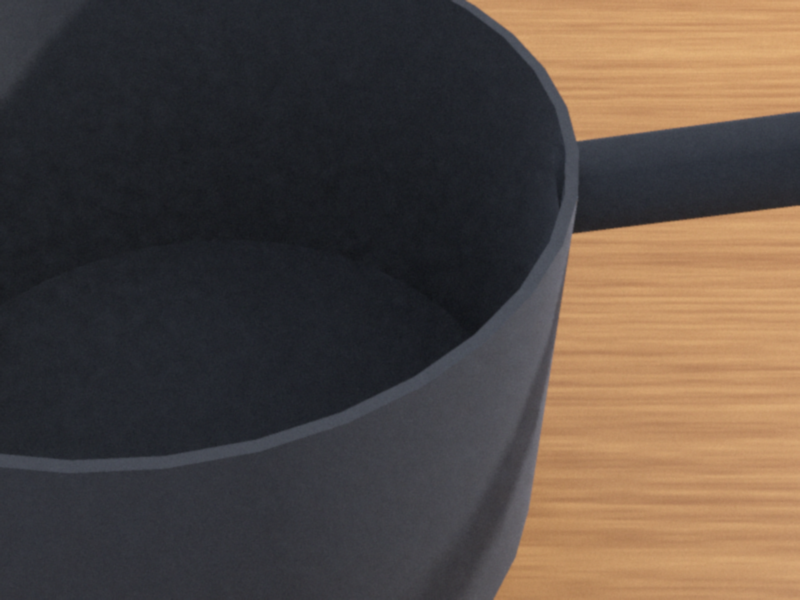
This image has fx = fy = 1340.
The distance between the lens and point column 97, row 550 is 10.2 inches.
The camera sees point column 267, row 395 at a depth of 16.0 inches.
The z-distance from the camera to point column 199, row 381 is 16.2 inches.
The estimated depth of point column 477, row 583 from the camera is 13.3 inches.
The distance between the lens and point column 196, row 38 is 16.0 inches.
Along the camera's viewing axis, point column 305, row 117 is 16.6 inches out.
